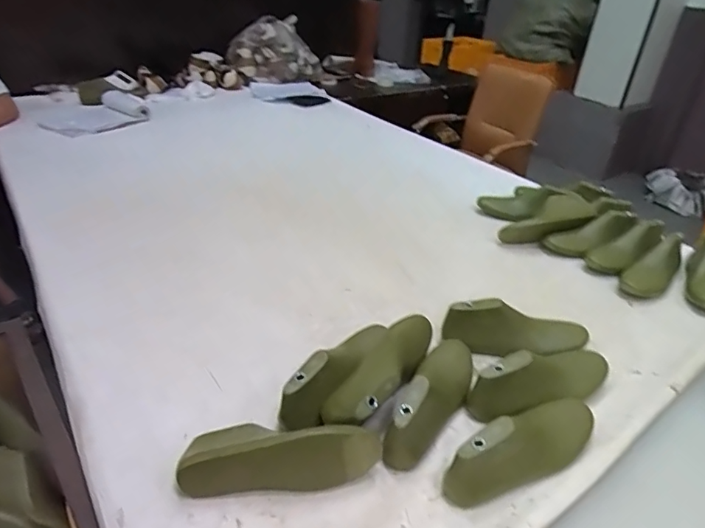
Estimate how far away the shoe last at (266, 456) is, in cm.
60.8
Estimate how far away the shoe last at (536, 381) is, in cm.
70.8
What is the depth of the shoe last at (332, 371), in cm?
71.9
